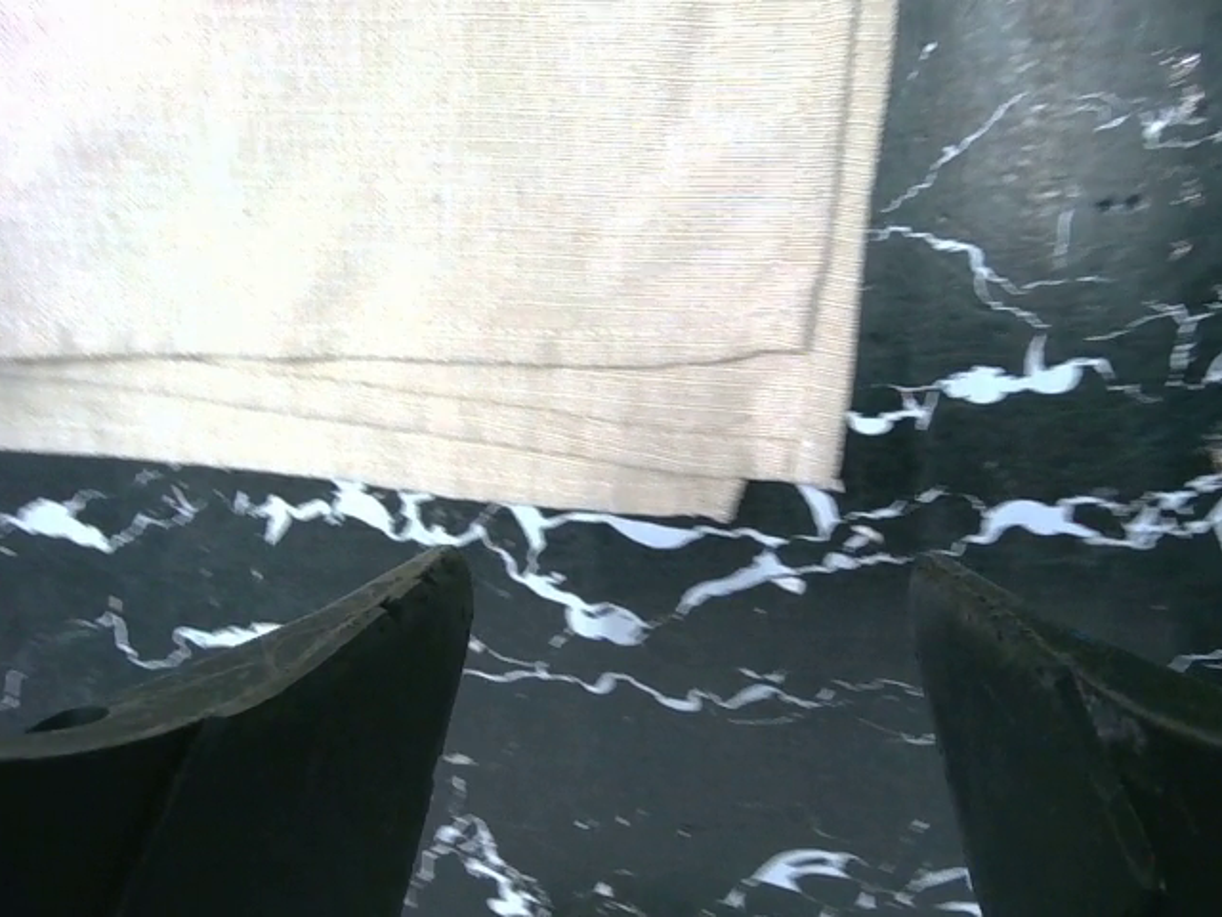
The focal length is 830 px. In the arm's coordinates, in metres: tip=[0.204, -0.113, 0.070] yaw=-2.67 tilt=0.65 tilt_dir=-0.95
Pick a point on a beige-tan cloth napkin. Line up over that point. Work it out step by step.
Beige-tan cloth napkin: pixel (392, 243)
Where the gripper would land: (716, 485)
Gap right in the image ≈ -0.077 m
Gap up in the image ≈ 0.057 m
Image right, in the arm's axes = (cos(yaw), sin(yaw)) = (cos(-2.67), sin(-2.67)) = (-0.891, -0.454)
Image up, in the arm's axes = (-sin(yaw), cos(yaw)) = (0.454, -0.891)
Move = gap right × image right + gap up × image up = -0.077 × (-0.891, -0.454) + 0.057 × (0.454, -0.891) = (0.094, -0.016) m
New position = tip + move = (0.204, -0.113) + (0.094, -0.016) = (0.298, -0.129) m
Length of the move = √(0.094² + (-0.016)²) = 0.095 m
Lined up before moving (within 0.02 m)? 0.095 ≥ 0.02, so no
